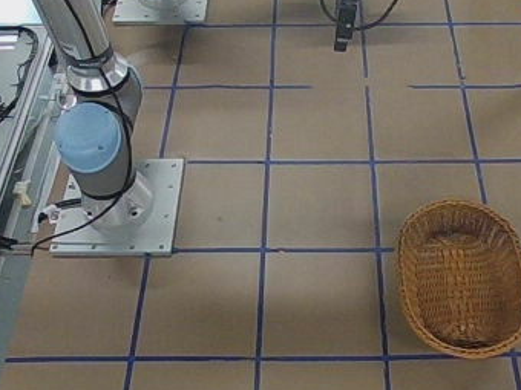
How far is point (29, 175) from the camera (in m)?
2.316
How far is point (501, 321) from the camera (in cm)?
107.2
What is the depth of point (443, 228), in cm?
118.7
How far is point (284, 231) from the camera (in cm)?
120.4
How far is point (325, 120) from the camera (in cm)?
135.9
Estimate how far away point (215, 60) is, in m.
1.472
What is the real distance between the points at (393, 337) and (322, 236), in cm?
26.8
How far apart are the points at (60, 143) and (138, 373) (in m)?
0.444
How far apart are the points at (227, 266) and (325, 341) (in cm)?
26.1
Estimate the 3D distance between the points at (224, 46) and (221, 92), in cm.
17.8
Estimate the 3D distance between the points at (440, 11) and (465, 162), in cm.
54.1
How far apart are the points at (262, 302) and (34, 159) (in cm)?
171.4
